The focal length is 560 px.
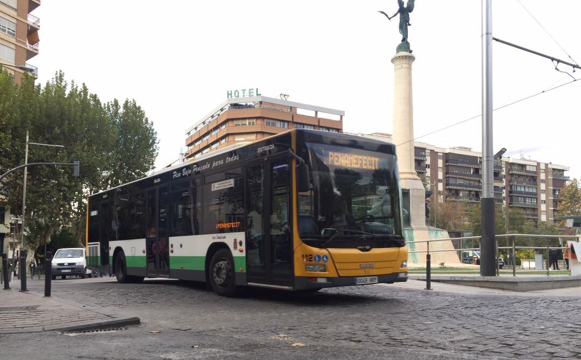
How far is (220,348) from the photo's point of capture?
584 centimetres

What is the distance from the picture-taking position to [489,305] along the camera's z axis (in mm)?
9242

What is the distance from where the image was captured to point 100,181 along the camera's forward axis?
3825 centimetres

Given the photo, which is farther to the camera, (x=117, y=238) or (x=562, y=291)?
(x=117, y=238)

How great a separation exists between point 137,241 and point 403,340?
36.2 ft

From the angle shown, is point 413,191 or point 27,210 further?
point 27,210

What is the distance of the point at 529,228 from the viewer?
73.0 meters

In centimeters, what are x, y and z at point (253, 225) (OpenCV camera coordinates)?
(-71, 86, 1060)

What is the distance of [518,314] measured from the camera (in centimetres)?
807

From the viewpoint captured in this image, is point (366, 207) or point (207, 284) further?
point (207, 284)

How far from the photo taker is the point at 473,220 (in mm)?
65812

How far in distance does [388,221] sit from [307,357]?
5355mm

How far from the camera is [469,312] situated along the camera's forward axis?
8383mm

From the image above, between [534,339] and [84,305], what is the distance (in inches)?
286

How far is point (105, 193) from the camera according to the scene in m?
18.5

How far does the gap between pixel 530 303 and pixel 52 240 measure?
55.8 m

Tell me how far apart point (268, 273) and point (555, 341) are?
5.36 meters

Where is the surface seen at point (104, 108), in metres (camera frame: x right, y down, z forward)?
(-13.10, -5.04, 39.41)

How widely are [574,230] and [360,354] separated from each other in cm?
1946

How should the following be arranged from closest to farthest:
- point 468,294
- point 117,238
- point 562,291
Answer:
point 468,294 → point 562,291 → point 117,238

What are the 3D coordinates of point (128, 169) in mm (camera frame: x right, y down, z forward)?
(-11860, -747, 40875)

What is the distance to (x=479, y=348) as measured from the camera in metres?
5.61

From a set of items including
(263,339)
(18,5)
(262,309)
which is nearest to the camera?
(263,339)
